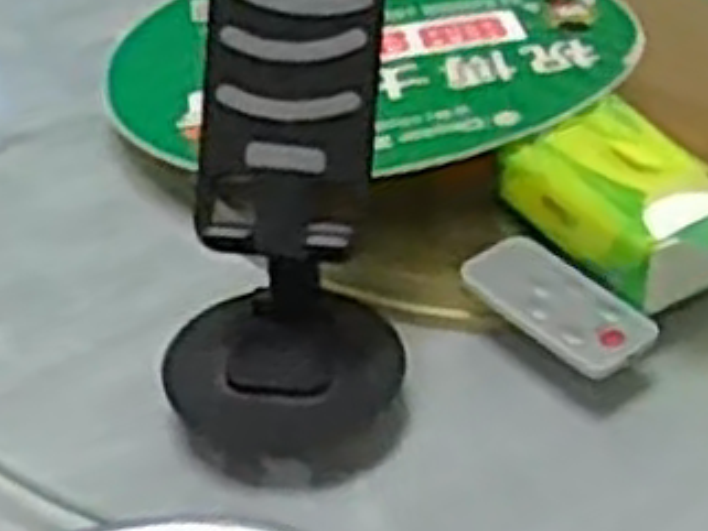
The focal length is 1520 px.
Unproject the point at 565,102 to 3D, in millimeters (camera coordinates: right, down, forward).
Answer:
(99, -77, 709)

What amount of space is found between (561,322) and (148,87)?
0.27 meters

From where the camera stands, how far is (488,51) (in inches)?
30.84

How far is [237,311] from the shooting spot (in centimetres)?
63.1

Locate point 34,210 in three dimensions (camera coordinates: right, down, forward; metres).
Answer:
(-0.152, -0.027, 0.757)

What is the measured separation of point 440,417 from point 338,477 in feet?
0.17

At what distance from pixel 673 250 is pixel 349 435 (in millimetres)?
153

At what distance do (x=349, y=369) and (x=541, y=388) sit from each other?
8.3 centimetres

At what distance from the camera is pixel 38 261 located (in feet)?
2.39

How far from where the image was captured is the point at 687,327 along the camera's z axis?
0.67 m

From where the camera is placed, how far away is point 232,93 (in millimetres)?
588

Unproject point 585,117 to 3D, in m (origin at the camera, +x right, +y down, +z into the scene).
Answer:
(0.107, -0.069, 0.699)

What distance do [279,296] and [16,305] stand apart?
139 millimetres

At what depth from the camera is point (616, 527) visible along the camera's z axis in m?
0.59

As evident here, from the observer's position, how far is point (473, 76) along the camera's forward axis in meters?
0.76

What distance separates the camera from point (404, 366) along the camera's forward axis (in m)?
0.65

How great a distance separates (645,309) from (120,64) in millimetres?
318

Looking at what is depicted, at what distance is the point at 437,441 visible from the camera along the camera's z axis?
2.044 feet
